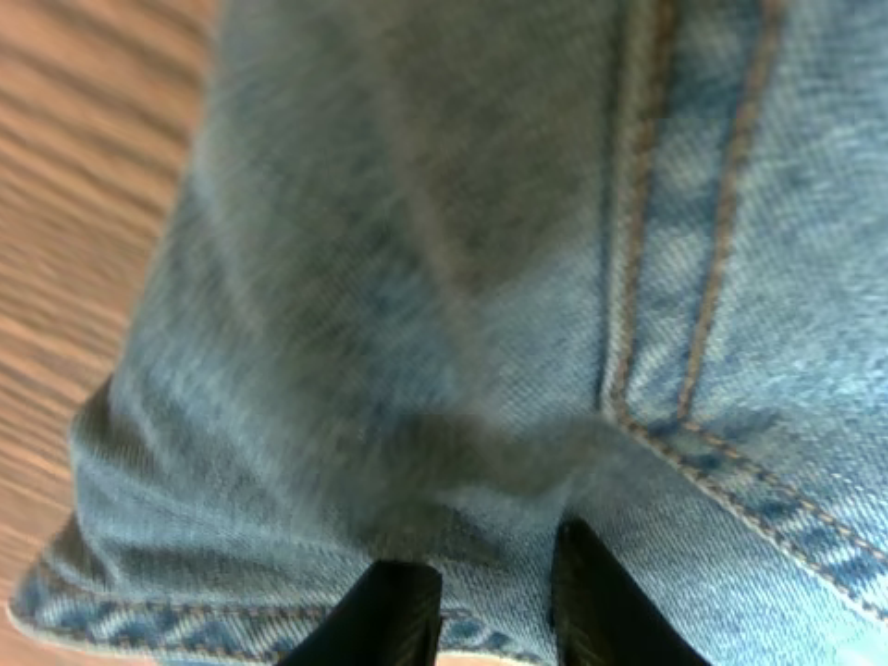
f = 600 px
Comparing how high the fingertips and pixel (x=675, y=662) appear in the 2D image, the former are higher.
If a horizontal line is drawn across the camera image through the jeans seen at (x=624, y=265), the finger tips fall below it.
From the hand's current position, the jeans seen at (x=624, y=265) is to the right.
